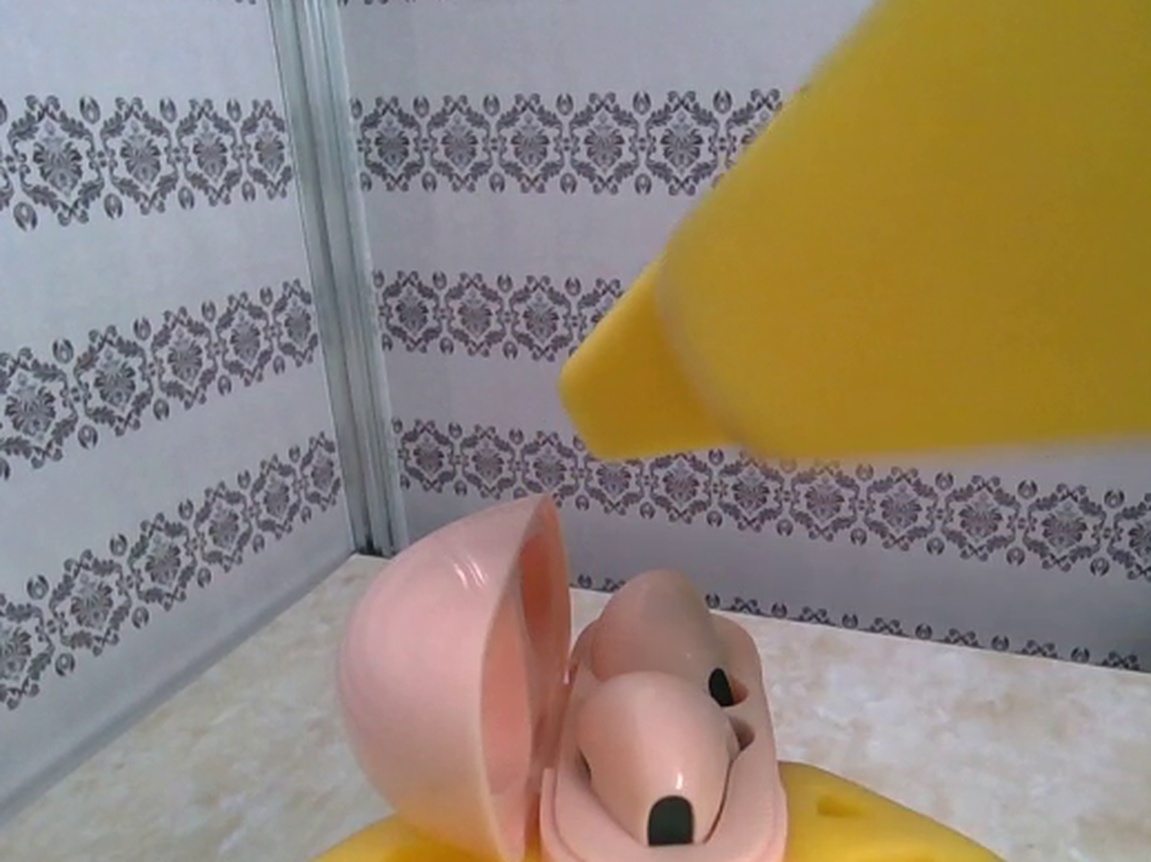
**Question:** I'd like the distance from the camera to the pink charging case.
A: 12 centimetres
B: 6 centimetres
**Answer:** B

